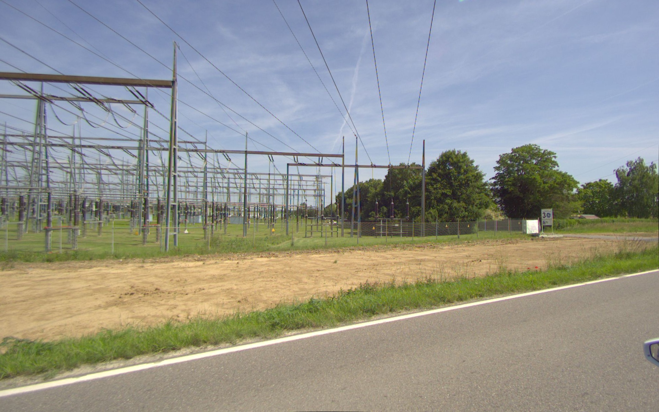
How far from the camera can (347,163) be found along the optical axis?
44357mm

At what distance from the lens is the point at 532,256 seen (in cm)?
1671

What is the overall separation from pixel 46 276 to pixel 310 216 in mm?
31862

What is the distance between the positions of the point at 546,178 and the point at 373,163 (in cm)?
3405

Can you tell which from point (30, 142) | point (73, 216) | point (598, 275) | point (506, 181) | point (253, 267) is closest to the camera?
point (598, 275)

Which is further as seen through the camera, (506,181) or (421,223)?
(506,181)

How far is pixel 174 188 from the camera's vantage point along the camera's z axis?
98.3 ft

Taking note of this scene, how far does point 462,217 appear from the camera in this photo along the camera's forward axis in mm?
49500

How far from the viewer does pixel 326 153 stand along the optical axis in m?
63.0

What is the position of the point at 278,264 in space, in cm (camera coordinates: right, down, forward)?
(-218, 221, 1385)

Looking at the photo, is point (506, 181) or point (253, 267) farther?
point (506, 181)

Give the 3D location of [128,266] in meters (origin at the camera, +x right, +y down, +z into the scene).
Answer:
(-8.79, 2.41, 14.62)

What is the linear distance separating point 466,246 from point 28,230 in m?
70.2

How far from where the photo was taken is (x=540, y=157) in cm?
5713

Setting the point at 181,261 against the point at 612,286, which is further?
the point at 181,261

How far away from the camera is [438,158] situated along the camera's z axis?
54512 mm

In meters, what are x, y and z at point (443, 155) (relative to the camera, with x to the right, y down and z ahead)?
(17.86, -8.19, 54.28)

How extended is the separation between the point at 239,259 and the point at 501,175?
52.7 meters

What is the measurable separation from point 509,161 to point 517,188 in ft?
15.7

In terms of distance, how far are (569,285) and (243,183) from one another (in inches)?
2322

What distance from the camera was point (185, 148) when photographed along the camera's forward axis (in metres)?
57.3

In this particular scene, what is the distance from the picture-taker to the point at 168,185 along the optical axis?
2876cm

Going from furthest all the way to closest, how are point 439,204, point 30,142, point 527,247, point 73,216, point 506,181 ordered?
point 30,142 → point 506,181 → point 439,204 → point 73,216 → point 527,247
